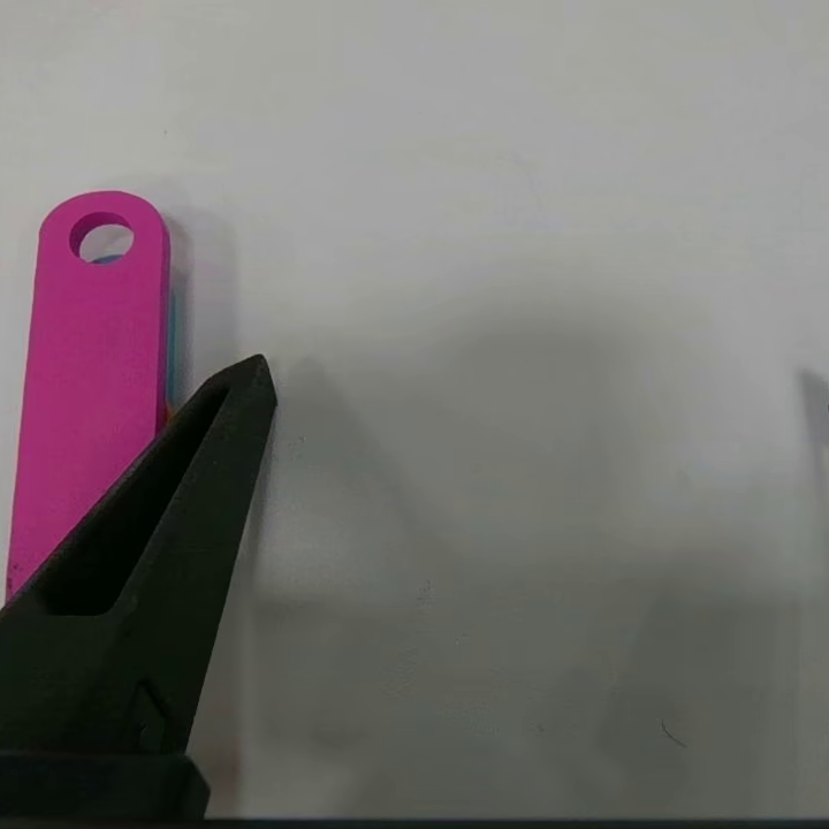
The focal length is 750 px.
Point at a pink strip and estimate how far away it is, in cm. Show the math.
Pixel: (99, 312)
Edge pixels: (25, 390), (165, 404)
Size in pixels = √((165 - 25)² + (404 - 390)²) = 141 px
Real size ≈ 2.0 cm
Depth = focal length × real size / size in pixels = 750 × 2.0 / 141 = 10.6 cm
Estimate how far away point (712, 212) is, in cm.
13.4
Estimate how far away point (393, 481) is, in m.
0.12
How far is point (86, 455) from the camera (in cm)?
10.7
